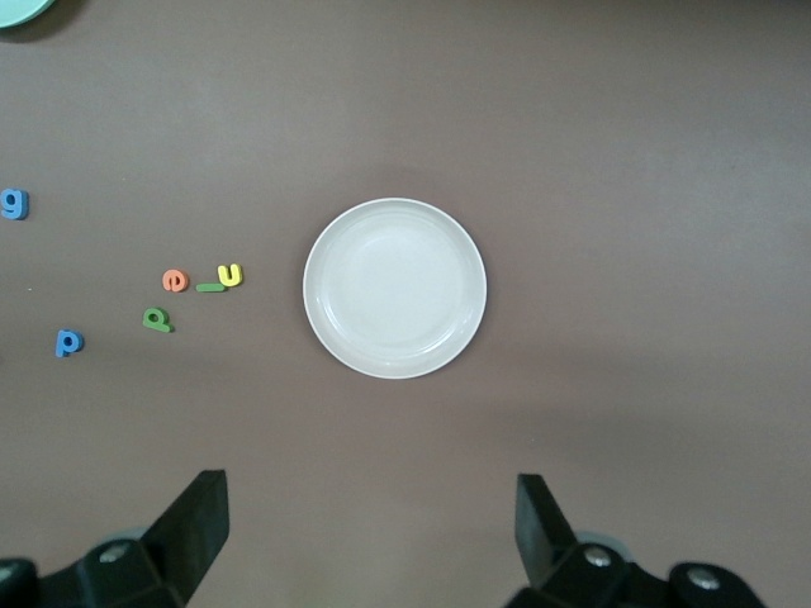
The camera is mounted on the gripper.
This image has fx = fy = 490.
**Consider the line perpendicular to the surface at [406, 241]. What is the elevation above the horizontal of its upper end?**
88°

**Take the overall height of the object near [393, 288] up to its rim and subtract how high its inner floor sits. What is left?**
0.8 in

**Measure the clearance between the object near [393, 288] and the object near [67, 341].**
10.7 in

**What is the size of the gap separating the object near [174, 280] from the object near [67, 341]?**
4.7 in

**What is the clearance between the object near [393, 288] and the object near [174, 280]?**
5.3 in

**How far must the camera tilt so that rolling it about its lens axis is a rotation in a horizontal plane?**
10°

